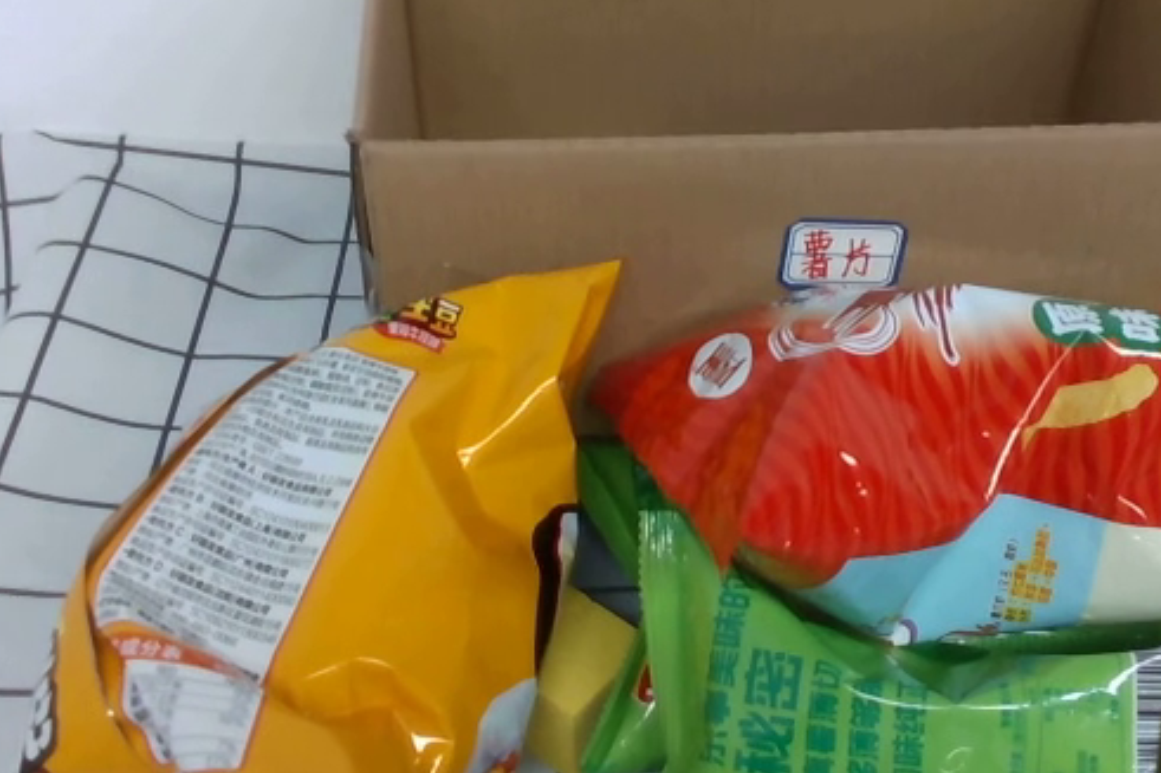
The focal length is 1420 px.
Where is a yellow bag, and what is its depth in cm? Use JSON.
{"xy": [284, 698], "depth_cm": 32.4}
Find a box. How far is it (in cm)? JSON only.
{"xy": [1006, 72], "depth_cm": 63.8}
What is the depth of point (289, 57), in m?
0.619
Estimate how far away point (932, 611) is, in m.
0.361
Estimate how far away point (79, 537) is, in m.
0.485
